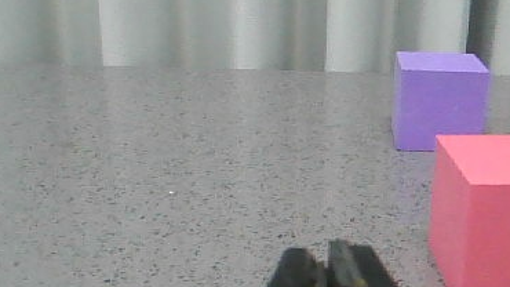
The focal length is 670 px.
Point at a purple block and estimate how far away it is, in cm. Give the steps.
Location: (441, 88)
Endpoints: (394, 101), (485, 101)
Size in pixels = 485 - 394 = 91 px
Real size ~ 6.3 cm
Depth = focal length * real size / size in pixels = 670 * 6.3 / 91 = 46.4 cm
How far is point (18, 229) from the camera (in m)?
0.356
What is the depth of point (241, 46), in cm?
70.3
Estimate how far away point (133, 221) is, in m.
0.368
